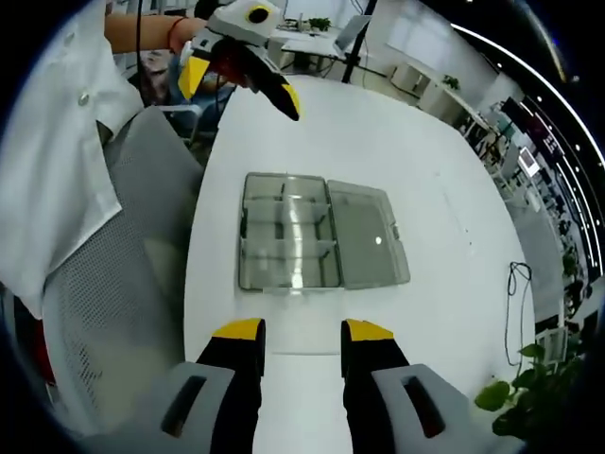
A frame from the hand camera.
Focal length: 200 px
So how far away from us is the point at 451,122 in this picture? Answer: About 268.6 cm.
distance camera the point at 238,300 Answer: The point at 238,300 sits about 23.2 cm away.
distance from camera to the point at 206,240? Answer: It's roughly 25.8 cm from the lens.
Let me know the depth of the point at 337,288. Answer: Depth: 22.0 cm.
